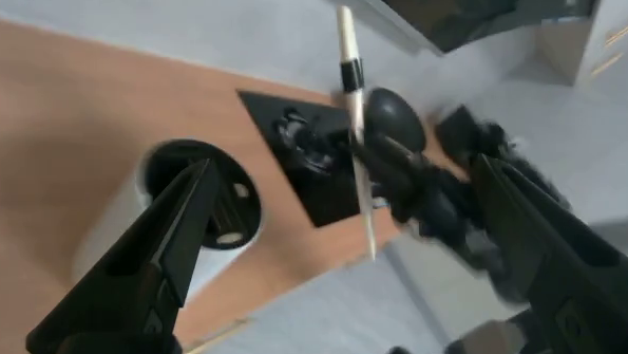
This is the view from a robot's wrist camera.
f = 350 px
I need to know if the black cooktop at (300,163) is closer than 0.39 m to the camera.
no
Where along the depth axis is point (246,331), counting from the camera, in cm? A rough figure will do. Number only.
133
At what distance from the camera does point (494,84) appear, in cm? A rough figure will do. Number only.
200
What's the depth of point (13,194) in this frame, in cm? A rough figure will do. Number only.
40
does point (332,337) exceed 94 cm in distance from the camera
yes
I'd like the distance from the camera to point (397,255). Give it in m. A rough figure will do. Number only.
2.28
